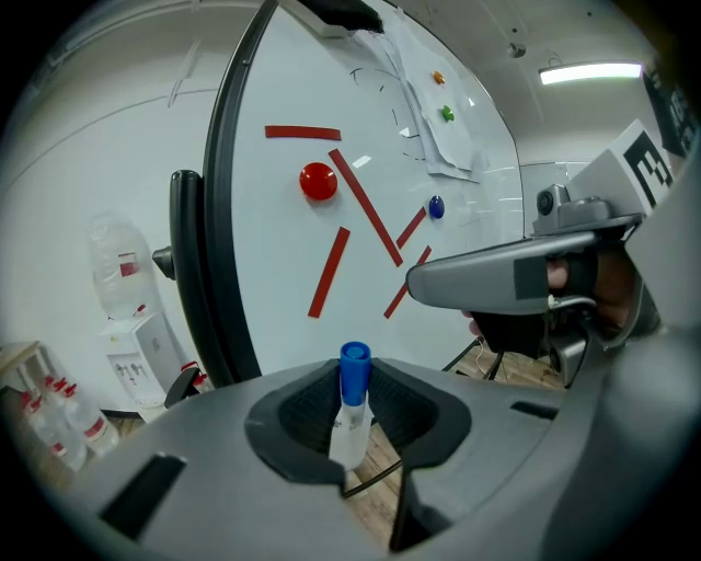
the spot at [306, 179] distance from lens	106 mm
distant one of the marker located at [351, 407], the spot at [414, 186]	the spot at [414, 186]
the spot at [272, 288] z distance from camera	116 mm
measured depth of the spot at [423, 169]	173 mm
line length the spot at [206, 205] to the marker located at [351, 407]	166 mm
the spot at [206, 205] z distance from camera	82 mm
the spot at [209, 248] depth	88 mm
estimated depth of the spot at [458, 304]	78 mm
